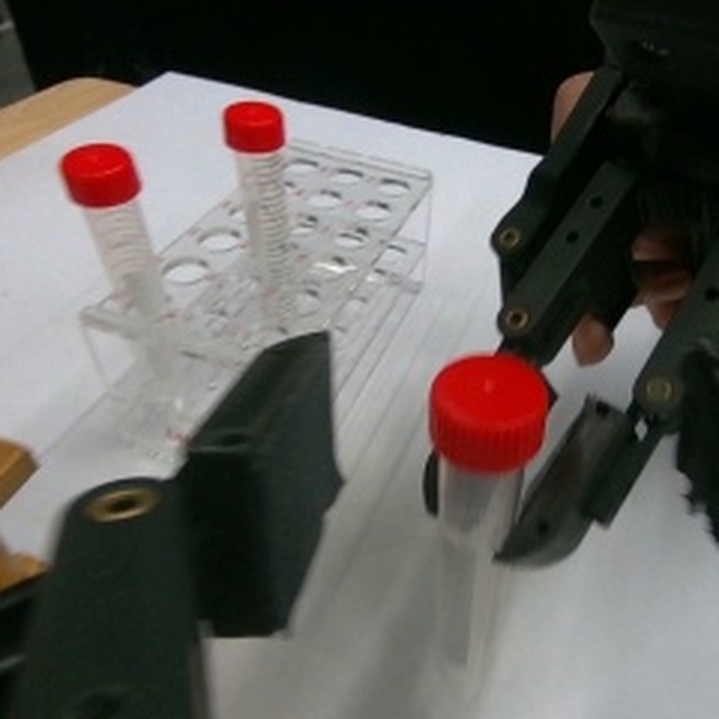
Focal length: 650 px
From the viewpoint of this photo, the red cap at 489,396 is 4.5 inches away.
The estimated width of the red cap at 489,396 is 0.8 inches.
